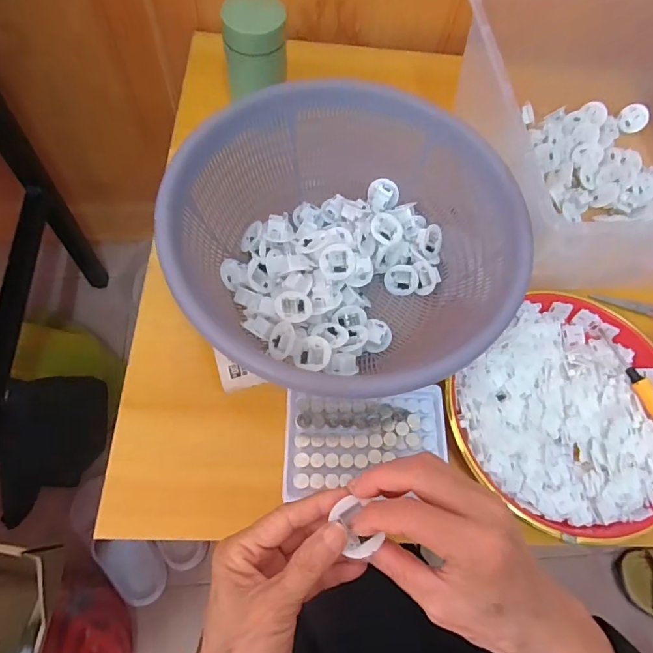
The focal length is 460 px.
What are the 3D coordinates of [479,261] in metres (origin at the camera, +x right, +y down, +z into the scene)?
(0.139, -0.059, 0.420)

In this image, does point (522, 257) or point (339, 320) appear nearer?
point (522, 257)

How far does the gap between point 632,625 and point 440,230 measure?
80.7 cm

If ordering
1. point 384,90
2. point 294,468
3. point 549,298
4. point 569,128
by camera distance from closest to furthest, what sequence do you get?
point 294,468, point 384,90, point 549,298, point 569,128

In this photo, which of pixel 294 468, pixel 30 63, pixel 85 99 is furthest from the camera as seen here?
pixel 85 99

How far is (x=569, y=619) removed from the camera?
24.3 cm

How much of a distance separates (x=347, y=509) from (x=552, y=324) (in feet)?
0.972

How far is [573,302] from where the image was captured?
457 millimetres

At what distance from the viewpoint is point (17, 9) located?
573 millimetres

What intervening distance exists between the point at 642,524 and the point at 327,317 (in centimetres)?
31.1

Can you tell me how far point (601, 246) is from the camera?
0.486 metres

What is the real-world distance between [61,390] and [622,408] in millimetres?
645

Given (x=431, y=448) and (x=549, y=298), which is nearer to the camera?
(x=431, y=448)

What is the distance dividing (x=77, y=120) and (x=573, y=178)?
739 millimetres

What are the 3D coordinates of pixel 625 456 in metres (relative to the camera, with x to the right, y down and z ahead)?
(0.256, 0.111, 0.396)

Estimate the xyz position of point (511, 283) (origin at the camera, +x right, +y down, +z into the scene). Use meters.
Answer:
(0.143, -0.033, 0.358)

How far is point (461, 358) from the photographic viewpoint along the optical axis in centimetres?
33.5

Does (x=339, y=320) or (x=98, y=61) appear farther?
(x=98, y=61)

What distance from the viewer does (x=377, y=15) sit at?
601 mm

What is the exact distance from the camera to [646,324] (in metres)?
0.482

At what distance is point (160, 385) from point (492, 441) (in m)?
0.290

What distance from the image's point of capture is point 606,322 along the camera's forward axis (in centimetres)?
45.4

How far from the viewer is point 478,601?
22.8 centimetres
